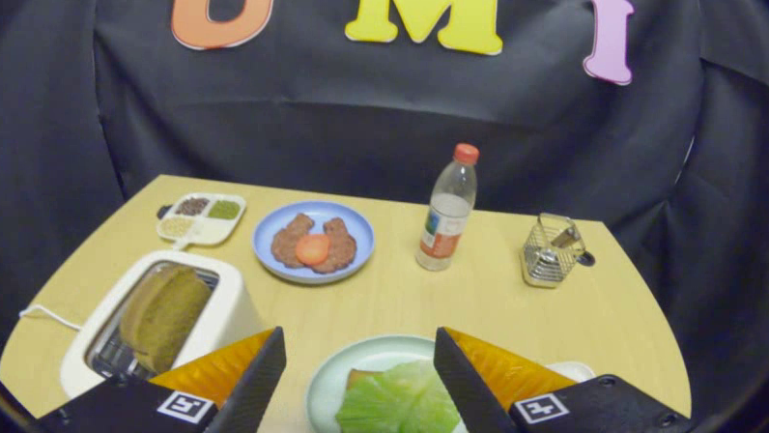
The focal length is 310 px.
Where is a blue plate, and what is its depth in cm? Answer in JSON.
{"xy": [322, 211], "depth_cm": 58.6}
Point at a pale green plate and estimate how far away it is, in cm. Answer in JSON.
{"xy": [382, 351], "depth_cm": 33.4}
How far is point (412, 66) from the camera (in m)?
0.632
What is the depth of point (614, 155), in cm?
67.4
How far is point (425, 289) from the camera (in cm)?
45.9
